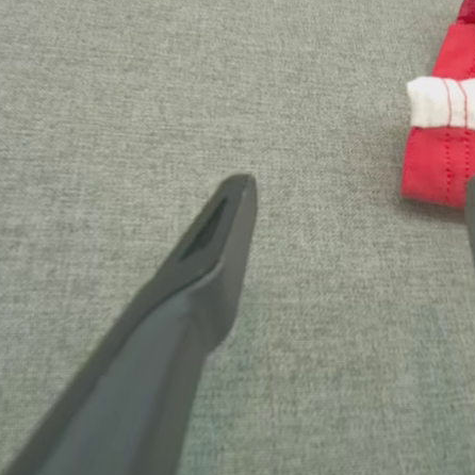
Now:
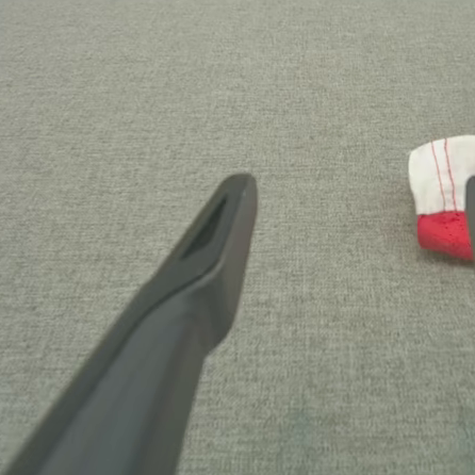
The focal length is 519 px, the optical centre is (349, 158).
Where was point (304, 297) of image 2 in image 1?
[78, 227]
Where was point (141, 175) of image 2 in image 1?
out of view
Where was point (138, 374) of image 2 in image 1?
on the gripper
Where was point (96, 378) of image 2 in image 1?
on the gripper
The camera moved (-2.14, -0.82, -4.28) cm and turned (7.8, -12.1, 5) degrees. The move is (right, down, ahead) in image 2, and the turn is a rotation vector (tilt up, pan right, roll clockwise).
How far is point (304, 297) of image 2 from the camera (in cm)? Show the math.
In image 1: (78, 227)
Lens distortion: small
With the camera's turn undone = (78, 227) rotated by (-7.8, 12.1, -5) degrees = (209, 310)
Parallax in x = 209 - 304 = -95 px
Pixels from centre = 209 - 349 = -140 px
Depth = (focal length · move right - pixels from centre · move ahead) / parallax = (519 · (-2.14) - (-140) · (-4.28)) / (-95) = (-1110.66 - 599.2) / (-95) = -1709.86 / (-95) = 18.0 cm
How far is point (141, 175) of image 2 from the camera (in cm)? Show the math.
In image 1: out of view, so can't triangulate
Depth ≈ 21.6 cm
